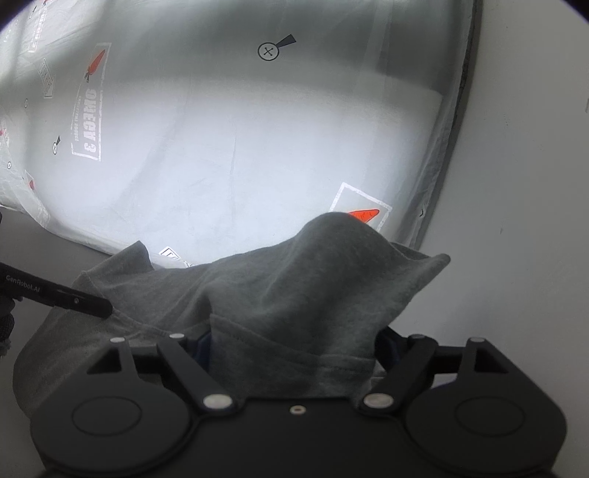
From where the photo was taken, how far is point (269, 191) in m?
0.398

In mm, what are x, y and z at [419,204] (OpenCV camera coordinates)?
(167, -67, 356)

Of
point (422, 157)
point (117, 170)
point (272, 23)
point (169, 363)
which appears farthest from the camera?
point (117, 170)

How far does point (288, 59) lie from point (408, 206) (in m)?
0.261

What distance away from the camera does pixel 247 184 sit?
39.5 cm

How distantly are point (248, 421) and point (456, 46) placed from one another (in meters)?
0.387

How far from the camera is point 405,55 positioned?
0.838ft

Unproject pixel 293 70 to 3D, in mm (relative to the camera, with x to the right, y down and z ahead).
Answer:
(-10, -230, 292)

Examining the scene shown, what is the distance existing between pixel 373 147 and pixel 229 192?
22.3 centimetres

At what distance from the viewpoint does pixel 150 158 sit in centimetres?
38.4

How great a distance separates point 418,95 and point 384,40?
0.083 m

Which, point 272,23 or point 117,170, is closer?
point 272,23

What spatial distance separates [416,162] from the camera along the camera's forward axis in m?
0.335

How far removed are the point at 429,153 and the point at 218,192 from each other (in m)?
0.313

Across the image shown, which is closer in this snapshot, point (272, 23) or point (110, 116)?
point (272, 23)

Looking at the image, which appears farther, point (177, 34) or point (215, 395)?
point (177, 34)

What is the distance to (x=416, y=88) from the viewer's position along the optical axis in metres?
0.278

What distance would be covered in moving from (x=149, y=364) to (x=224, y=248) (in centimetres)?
41.0

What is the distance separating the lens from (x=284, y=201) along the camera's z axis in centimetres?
40.6

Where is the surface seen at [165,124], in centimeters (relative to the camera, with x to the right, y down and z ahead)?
(-20.6, -19.4, 34.8)

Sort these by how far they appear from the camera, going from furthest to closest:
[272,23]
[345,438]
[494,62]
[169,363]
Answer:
[272,23] > [494,62] > [169,363] > [345,438]

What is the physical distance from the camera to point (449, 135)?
285 millimetres

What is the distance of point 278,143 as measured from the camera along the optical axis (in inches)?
13.94
